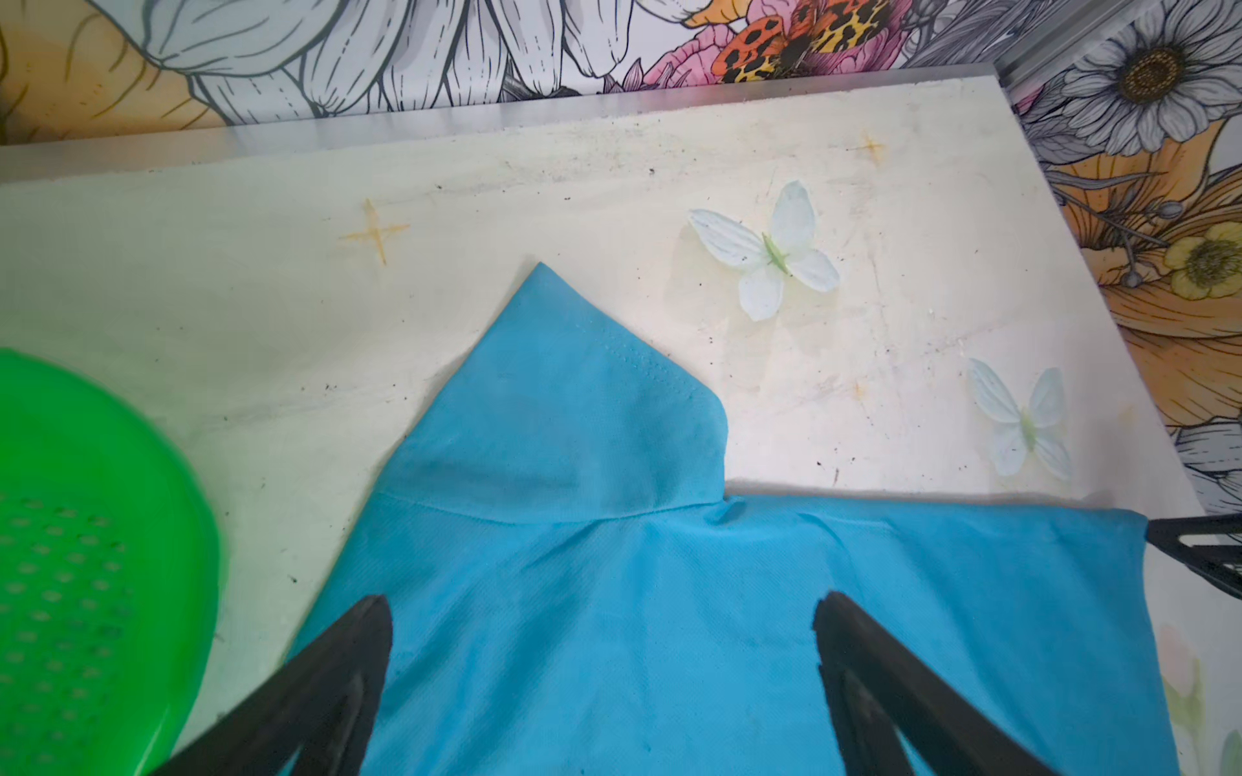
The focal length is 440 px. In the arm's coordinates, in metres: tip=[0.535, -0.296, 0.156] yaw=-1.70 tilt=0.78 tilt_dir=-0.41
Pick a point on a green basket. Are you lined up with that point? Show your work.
Green basket: at (110, 540)
Spot straight below the gripper: (532, 557)
Gap right in the picture: about -0.113 m
Gap up in the picture: about 0.017 m
Picture right, in the arm's axes = (cos(yaw), sin(yaw)) = (cos(-1.70), sin(-1.70)) = (-0.129, -0.992)
Picture up, in the arm's axes = (-sin(yaw), cos(yaw)) = (0.992, -0.129)
Move = gap right * picture right + gap up * picture up = -0.113 * (-0.129, -0.992) + 0.017 * (0.992, -0.129) = (0.031, 0.110) m
New position = tip + move = (0.535, -0.296) + (0.031, 0.110) = (0.566, -0.186) m
Distance to move = sqrt(0.031^2 + 0.110^2) = 0.114 m
Lined up (within 0.02 m)? 0.114 >= 0.02, so no
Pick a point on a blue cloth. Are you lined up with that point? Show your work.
Blue cloth: at (601, 599)
Spot straight below the gripper: (532, 557)
Gap right in the picture: about 0.036 m
Gap up in the picture: about -0.021 m
Picture right, in the arm's axes = (cos(yaw), sin(yaw)) = (cos(-1.70), sin(-1.70)) = (-0.129, -0.992)
Picture up, in the arm's axes = (-sin(yaw), cos(yaw)) = (0.992, -0.129)
Move = gap right * picture right + gap up * picture up = 0.036 * (-0.129, -0.992) + (-0.021) * (0.992, -0.129) = (-0.025, -0.033) m
New position = tip + move = (0.535, -0.296) + (-0.025, -0.033) = (0.510, -0.329) m
Distance to move = sqrt((-0.025)^2 + (-0.033)^2) = 0.041 m
Lined up (within 0.02 m)? 0.041 >= 0.02, so no
